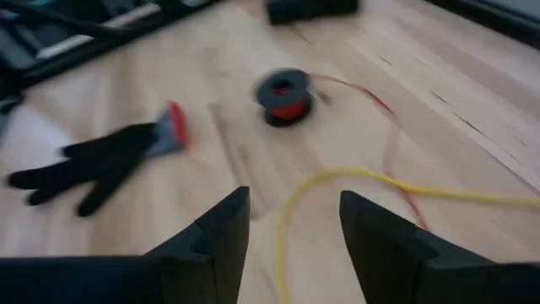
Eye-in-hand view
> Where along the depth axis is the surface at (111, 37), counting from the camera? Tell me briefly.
Somewhere near 566 millimetres.
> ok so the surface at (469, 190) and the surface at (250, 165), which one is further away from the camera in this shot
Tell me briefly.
The surface at (250, 165).
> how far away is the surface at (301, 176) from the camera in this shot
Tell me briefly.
That's 271 millimetres.
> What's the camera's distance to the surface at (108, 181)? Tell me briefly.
That's 322 millimetres.
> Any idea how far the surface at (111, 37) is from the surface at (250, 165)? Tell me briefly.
About 486 millimetres.
